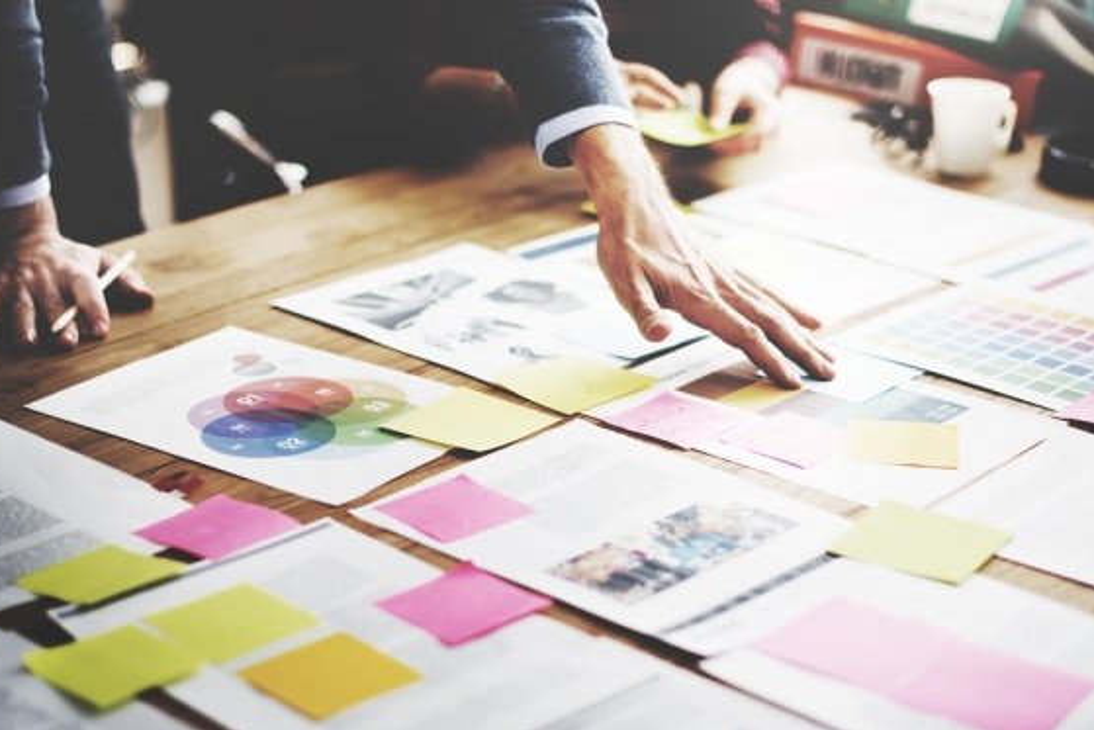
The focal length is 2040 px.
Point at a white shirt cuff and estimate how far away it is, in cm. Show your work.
Position in the image: (574, 128)
Opposite edges: (537, 149), (625, 108)
Size in pixels = sqrt((625 - 537)**2 + (149 - 108)**2) = 97 px
Real size ~ 6.1 cm
Depth = focal length * real size / size in pixels = 2040 * 6.1 / 97 = 128.3 cm
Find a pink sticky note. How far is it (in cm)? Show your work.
Position in the image: (858, 644)
Opposite edges: (756, 642), (959, 642)
Size in pixels = 959 - 756 = 203 px
Real size ~ 9.4 cm
Depth = focal length * real size / size in pixels = 2040 * 9.4 / 203 = 94.5 cm
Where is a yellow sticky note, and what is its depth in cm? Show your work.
Position in the image: (329, 676)
Opposite edges: (239, 676), (419, 674)
Size in pixels = sqrt((419 - 239)**2 + (676 - 674)**2) = 180 px
Real size ~ 8.2 cm
Depth = focal length * real size / size in pixels = 2040 * 8.2 / 180 = 92.9 cm
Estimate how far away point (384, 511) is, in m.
1.040
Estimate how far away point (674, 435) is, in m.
1.108
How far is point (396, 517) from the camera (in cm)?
103.5
